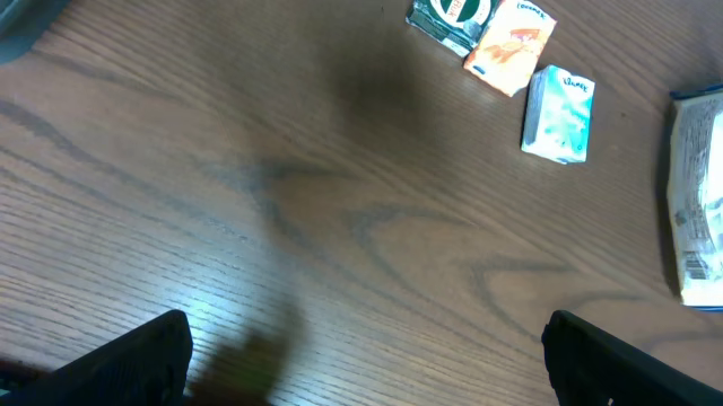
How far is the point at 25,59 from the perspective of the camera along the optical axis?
236 millimetres

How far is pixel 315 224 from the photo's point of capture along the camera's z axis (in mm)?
277

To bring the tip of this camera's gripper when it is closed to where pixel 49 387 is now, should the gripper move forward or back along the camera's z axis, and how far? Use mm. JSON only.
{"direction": "back", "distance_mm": 34}

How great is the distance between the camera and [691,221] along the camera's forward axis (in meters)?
0.354

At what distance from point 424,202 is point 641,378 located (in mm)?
240

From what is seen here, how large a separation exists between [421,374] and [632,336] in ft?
0.717

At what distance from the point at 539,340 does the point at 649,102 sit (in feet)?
0.881

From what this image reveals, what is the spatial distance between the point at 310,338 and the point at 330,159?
5.33 inches

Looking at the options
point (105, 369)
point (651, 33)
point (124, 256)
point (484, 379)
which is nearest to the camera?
point (105, 369)

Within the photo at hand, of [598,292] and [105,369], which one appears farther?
[598,292]

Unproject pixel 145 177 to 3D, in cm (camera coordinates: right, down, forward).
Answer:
(-15.0, -1.8, 24.9)

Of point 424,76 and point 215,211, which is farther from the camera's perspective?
point 424,76

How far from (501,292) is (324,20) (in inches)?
10.55

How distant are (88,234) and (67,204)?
2.3 cm

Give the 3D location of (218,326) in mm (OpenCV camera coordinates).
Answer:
(-101, 86, 255)

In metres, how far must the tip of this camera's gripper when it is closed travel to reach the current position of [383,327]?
0.201

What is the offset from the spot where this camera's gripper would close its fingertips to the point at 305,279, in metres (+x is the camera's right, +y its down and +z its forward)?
(-0.042, 0.022, 0.177)

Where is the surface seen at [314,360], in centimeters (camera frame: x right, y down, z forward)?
(-3.6, 11.6, 27.1)

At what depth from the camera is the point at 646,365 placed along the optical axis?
6.6cm

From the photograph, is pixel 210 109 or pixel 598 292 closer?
pixel 210 109

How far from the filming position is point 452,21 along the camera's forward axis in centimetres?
29.0

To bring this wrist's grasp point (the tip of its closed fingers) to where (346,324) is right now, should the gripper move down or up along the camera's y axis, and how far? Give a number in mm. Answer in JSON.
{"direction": "down", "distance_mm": 58}

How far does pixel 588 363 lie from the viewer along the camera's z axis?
0.247 feet

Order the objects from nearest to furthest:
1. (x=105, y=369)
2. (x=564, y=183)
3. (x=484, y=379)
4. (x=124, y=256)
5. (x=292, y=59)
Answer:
(x=105, y=369) < (x=124, y=256) < (x=292, y=59) < (x=484, y=379) < (x=564, y=183)

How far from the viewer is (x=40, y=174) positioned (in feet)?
0.766

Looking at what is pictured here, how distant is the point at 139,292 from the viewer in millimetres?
244

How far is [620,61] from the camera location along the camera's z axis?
366 mm
